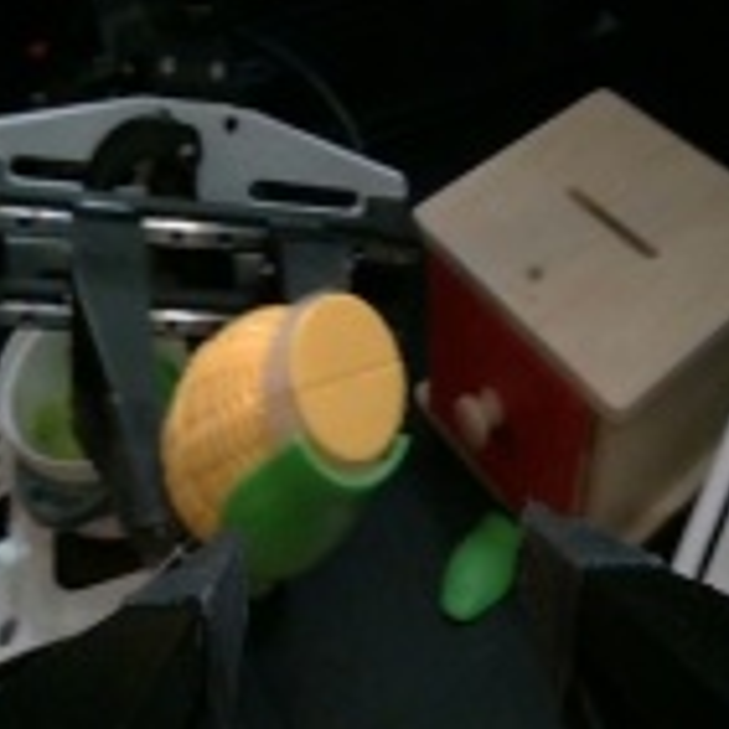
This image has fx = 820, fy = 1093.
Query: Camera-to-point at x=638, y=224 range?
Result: That's 43.4 centimetres.
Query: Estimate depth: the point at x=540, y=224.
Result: Close to 44.1 centimetres.
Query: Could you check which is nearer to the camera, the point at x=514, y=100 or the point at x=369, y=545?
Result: Should be the point at x=369, y=545.
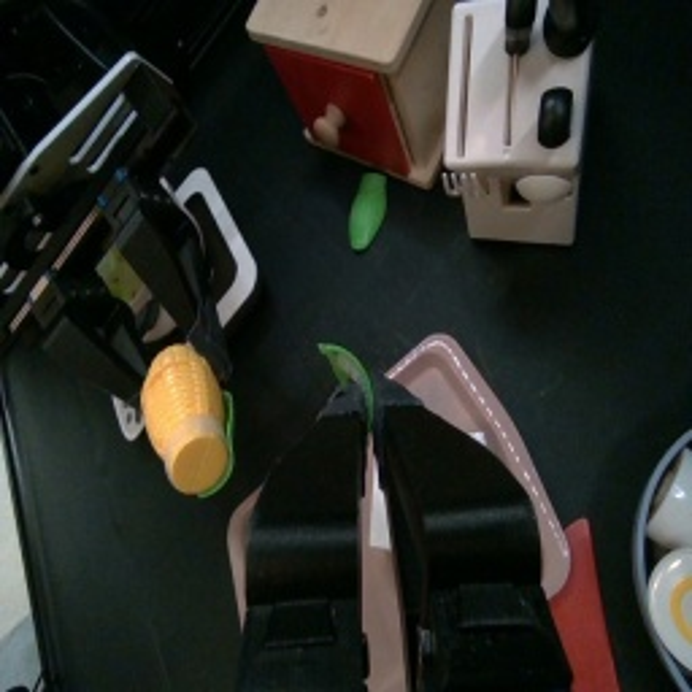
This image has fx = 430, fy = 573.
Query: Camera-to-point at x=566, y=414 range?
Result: That's 26.6 centimetres.
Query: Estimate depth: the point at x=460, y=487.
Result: Close to 7.9 centimetres.
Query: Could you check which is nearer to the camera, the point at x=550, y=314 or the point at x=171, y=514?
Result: Should be the point at x=550, y=314.
